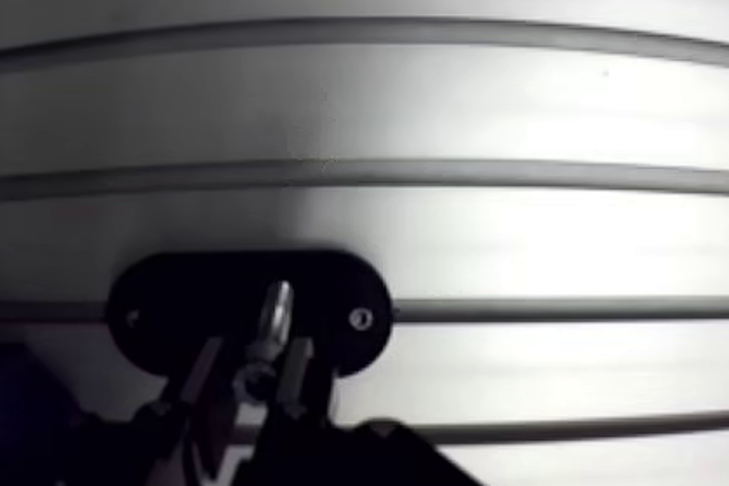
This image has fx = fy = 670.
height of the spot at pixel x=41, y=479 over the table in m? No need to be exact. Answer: 0.13 meters
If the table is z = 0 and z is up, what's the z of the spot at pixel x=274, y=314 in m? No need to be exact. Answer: 0.04 meters
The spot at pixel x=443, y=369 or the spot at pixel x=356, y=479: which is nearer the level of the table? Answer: The spot at pixel x=443, y=369
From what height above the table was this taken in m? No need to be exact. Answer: 0.23 meters
